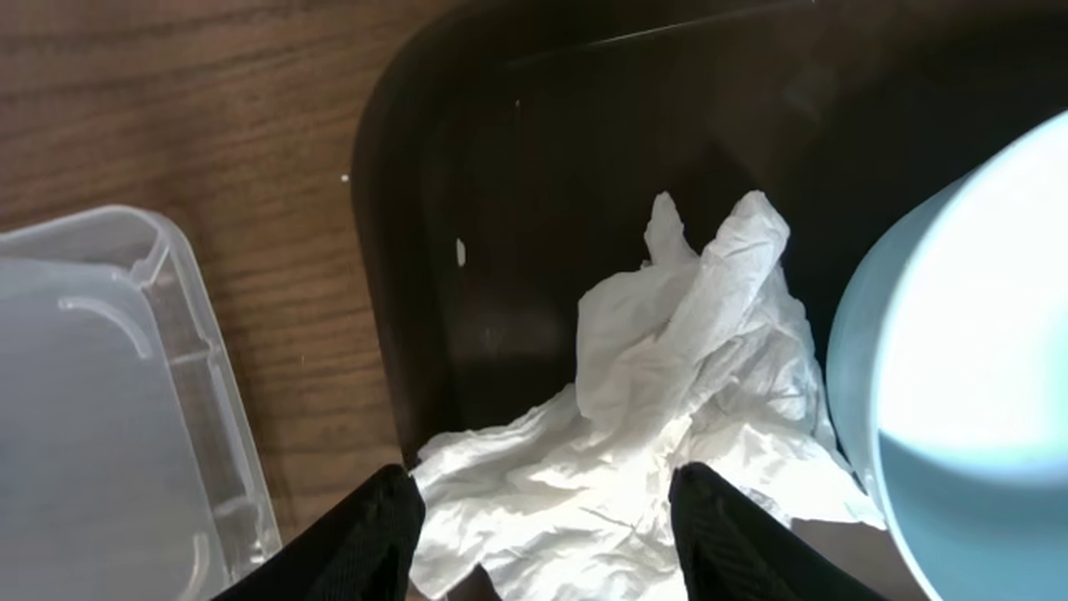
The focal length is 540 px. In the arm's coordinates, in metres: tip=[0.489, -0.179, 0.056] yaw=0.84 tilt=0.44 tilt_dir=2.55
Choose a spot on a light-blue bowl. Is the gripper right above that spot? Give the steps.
Light-blue bowl: at (967, 368)
Spot straight below the gripper: (543, 434)
Offset right in the image ≈ 0.111 m
Offset up in the image ≈ 0.017 m
Image right, in the arm's axes = (cos(yaw), sin(yaw)) = (cos(0.84), sin(0.84)) = (0.667, 0.745)
Image up, in the arm's axes = (-sin(yaw), cos(yaw)) = (-0.745, 0.667)
Move = offset right * image right + offset up * image up = 0.111 * (0.667, 0.745) + 0.017 * (-0.745, 0.667) = (0.061, 0.094) m
New position = tip + move = (0.489, -0.179) + (0.061, 0.094) = (0.550, -0.085) m
Length of the move = sqrt(0.061^2 + 0.094^2) = 0.112 m
Lined up (within 0.02 m)? 0.112 >= 0.02, so no
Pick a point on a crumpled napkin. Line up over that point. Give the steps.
Crumpled napkin: at (670, 416)
Spot straight below the gripper: (543, 434)
Offset right in the image ≈ 0.029 m
Offset up in the image ≈ 0.006 m
Image right, in the arm's axes = (cos(yaw), sin(yaw)) = (cos(0.84), sin(0.84)) = (0.667, 0.745)
Image up, in the arm's axes = (-sin(yaw), cos(yaw)) = (-0.745, 0.667)
Move = offset right * image right + offset up * image up = 0.029 * (0.667, 0.745) + 0.006 * (-0.745, 0.667) = (0.015, 0.026) m
New position = tip + move = (0.489, -0.179) + (0.015, 0.026) = (0.504, -0.153) m
Length of the move = sqrt(0.015^2 + 0.026^2) = 0.030 m
Lined up to begin with (within 0.02 m)? 0.030 >= 0.02, so no
